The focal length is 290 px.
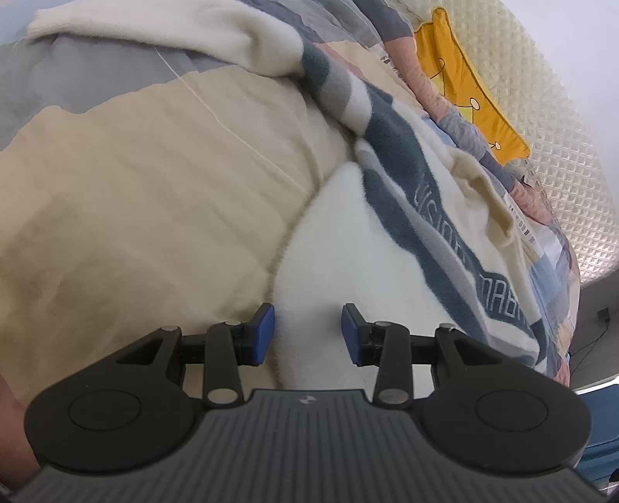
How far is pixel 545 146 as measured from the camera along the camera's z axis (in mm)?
863

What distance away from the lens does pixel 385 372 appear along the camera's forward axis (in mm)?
71

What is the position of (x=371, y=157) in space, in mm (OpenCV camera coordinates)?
(67, -93, 302)

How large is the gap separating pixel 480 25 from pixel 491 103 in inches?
13.53

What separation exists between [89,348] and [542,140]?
140.7 cm

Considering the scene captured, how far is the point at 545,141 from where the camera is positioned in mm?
853

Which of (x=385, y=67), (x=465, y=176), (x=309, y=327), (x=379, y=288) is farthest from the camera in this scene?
(x=385, y=67)

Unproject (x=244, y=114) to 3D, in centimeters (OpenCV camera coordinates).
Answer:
(-5.9, -11.6, 23.8)

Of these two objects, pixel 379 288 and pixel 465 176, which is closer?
pixel 379 288

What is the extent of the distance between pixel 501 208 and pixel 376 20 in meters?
0.541

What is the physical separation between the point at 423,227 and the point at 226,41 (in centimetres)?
29.6

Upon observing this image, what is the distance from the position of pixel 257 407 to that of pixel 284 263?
0.139 metres

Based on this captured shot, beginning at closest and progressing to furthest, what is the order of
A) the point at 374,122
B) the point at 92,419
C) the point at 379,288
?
the point at 92,419 → the point at 379,288 → the point at 374,122

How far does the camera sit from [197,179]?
0.182 m

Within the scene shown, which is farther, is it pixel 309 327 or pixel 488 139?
pixel 488 139

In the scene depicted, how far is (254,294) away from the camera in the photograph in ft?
0.576

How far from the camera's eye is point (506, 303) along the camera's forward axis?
36.9cm

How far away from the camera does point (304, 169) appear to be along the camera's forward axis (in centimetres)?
25.2

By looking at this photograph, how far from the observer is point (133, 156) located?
157 mm

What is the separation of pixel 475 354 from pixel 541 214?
1.031 metres

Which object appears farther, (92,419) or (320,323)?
(320,323)

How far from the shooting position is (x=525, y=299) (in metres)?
0.469

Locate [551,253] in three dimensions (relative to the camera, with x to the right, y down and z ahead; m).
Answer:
(0.846, 0.037, 0.747)
